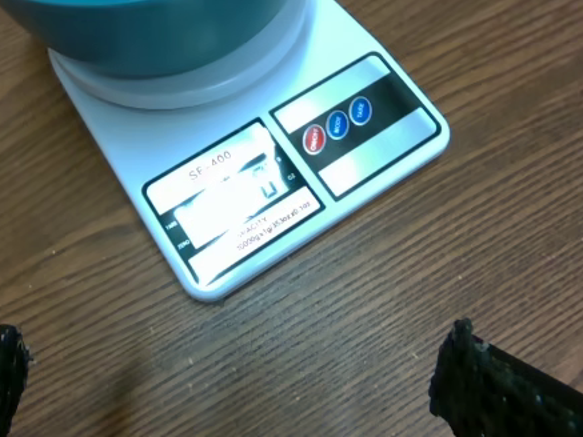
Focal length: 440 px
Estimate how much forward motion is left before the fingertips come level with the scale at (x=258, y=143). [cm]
Counting only the direction the gripper points, the scale is ahead of the jaw tips by 12.9 cm.
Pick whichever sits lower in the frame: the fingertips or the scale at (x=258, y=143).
In the frame, the fingertips appear lower than the scale at (x=258, y=143).
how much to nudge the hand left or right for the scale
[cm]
Lining my fingers up with the scale takes a sideways move of 1.0 cm right.
